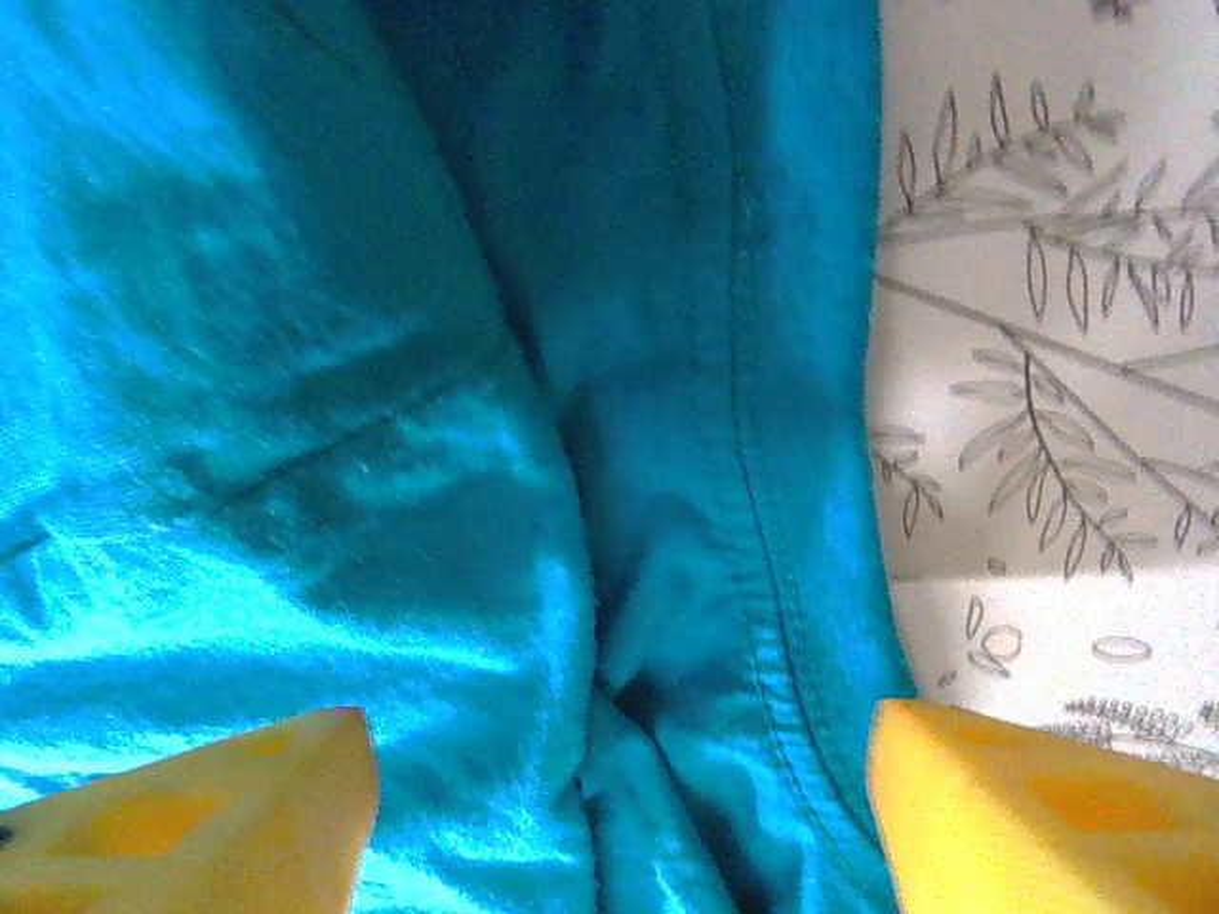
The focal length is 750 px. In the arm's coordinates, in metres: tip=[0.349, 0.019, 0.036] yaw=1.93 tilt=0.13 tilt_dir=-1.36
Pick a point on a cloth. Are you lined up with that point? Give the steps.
Cloth: at (433, 334)
Spot straight below the gripper: (637, 652)
Error right in the image ≈ -0.024 m
Error up in the image ≈ 0.047 m
Image right, in the arm's axes = (cos(yaw), sin(yaw)) = (cos(1.93), sin(1.93)) = (-0.352, 0.936)
Image up, in the arm's axes = (-sin(yaw), cos(yaw)) = (-0.936, -0.352)
Move = error right * image right + error up * image up = -0.024 * (-0.352, 0.936) + 0.047 * (-0.936, -0.352) = (-0.036, -0.039) m
Target = tip + move = (0.349, 0.019) + (-0.036, -0.039) = (0.313, -0.020) m
Distance to move = sqrt((-0.036)^2 + (-0.039)^2) = 0.053 m
Lined up (within 0.02 m)? 0.053 >= 0.02, so no
